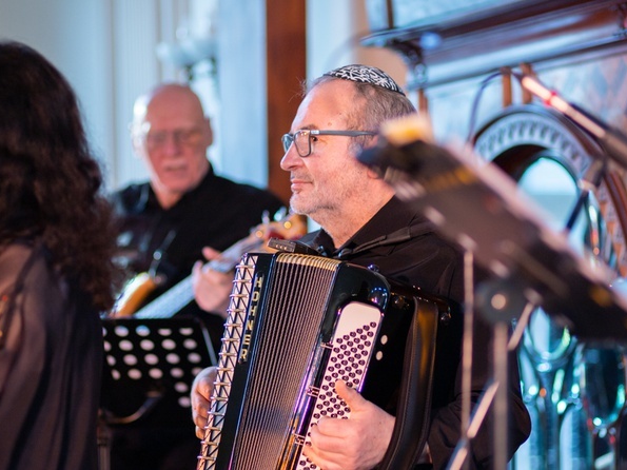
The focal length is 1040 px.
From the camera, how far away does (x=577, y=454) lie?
174 inches

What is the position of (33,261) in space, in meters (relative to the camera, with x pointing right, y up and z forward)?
(-0.64, -0.06, 2.40)

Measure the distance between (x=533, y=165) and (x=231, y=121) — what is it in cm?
215

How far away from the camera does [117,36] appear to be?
8.64 meters

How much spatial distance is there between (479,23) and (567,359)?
1516 mm

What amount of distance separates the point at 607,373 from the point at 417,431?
1.56 meters

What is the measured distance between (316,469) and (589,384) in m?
1.77

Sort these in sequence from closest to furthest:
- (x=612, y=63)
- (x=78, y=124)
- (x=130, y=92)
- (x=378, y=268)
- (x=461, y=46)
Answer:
1. (x=78, y=124)
2. (x=378, y=268)
3. (x=612, y=63)
4. (x=461, y=46)
5. (x=130, y=92)

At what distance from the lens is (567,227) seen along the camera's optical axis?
2.16 metres

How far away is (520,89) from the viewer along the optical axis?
4566 millimetres

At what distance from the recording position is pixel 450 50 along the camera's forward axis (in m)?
4.91

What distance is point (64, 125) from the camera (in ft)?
8.24

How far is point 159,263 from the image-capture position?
5.19 metres

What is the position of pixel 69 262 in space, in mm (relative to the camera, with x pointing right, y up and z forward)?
(-574, -66, 2455)

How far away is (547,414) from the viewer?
4.52 m

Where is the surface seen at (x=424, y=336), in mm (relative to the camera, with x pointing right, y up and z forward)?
(302, -278, 2844)

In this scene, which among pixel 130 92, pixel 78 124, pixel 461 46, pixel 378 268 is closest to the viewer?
pixel 78 124

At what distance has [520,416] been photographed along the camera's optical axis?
3012 mm

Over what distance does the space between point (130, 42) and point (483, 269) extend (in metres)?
6.04

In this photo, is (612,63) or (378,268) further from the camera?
(612,63)

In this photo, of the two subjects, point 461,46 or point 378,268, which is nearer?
point 378,268

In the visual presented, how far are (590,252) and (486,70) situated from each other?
1013 millimetres

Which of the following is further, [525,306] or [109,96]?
[109,96]
